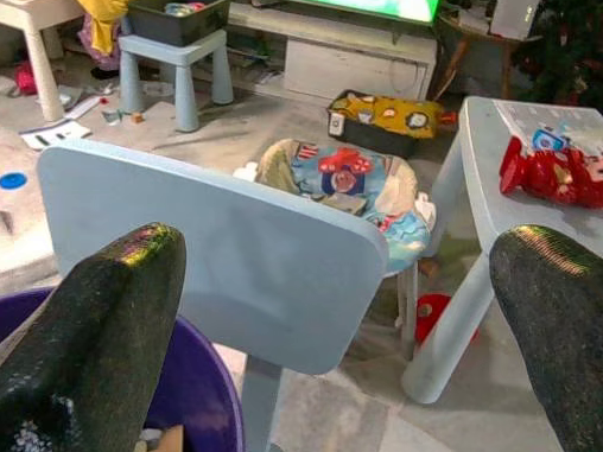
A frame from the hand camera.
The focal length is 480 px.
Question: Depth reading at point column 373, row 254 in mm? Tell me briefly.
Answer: It's roughly 386 millimetres from the lens.

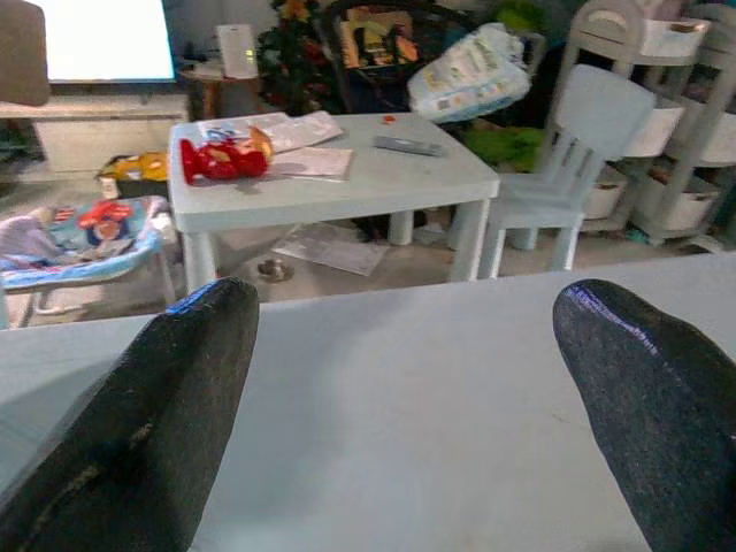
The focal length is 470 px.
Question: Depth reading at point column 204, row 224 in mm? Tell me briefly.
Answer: It's roughly 833 millimetres from the lens.

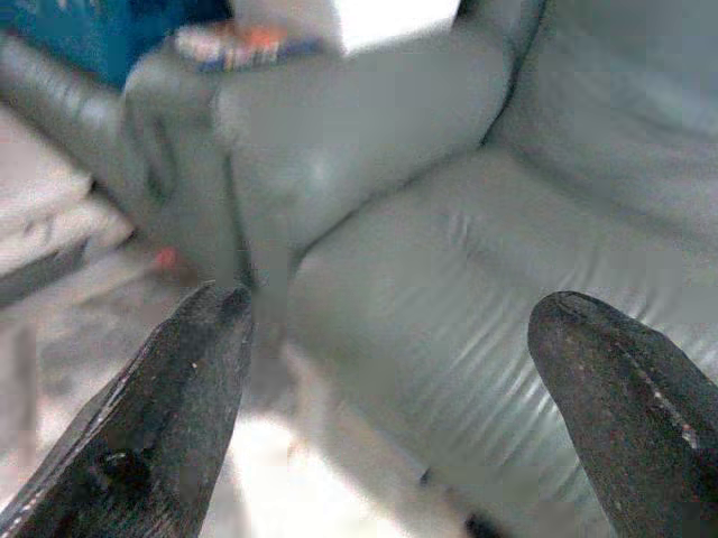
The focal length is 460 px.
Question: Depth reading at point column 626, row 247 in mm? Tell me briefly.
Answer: It's roughly 626 millimetres from the lens.

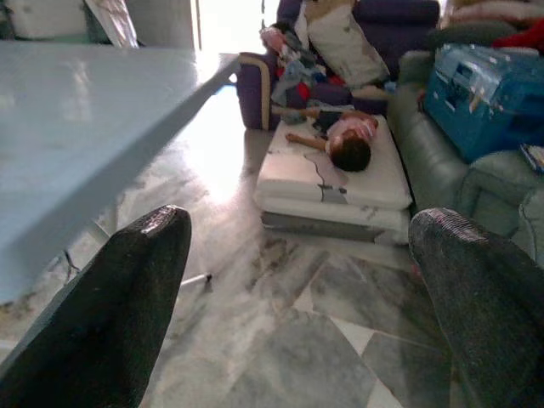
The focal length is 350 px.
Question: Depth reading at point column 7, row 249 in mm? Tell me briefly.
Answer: It's roughly 221 millimetres from the lens.

